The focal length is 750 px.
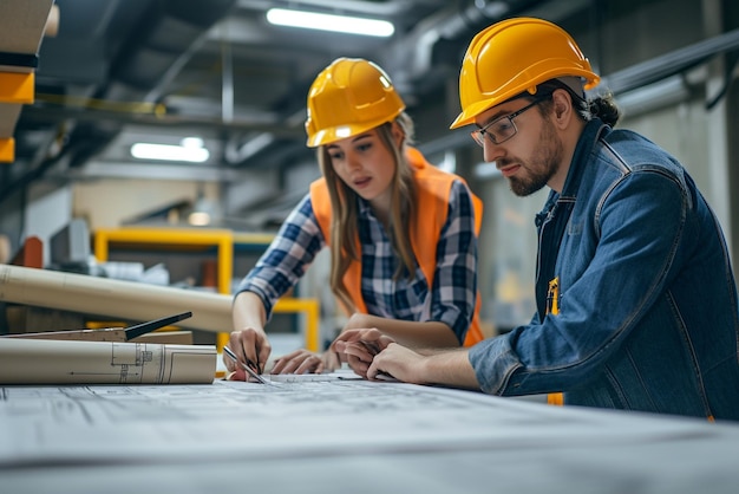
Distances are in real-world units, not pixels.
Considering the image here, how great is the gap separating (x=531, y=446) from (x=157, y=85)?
6030 mm

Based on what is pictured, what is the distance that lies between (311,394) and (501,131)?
2.40ft

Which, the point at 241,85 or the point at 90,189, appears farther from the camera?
the point at 90,189

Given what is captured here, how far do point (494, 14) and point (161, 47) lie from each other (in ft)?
7.84

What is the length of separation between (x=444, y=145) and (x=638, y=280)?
215 inches

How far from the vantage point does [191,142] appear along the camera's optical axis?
35.8 feet

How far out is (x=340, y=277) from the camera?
7.34 feet

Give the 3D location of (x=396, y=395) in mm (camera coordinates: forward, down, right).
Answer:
(1146, 225, 40)

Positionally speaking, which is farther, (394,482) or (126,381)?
(126,381)

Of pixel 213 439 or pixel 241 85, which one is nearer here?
pixel 213 439

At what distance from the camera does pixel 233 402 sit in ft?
3.42

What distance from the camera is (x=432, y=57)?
6027 millimetres

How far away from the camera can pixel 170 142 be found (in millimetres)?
11188

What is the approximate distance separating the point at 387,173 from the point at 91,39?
12.2 feet

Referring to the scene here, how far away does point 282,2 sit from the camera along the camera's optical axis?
6219mm

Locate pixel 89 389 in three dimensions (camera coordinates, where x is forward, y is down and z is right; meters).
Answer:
(1.26, 0.24, -0.47)

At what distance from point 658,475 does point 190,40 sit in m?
5.27

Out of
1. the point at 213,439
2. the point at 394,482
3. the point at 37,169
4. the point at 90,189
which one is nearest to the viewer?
the point at 394,482

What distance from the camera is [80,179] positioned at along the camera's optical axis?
36.7ft

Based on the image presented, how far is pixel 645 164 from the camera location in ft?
4.21

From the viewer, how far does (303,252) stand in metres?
2.29

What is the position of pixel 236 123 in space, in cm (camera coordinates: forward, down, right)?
(672, -110, -118)

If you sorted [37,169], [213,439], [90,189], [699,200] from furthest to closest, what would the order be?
[90,189] > [37,169] > [699,200] > [213,439]
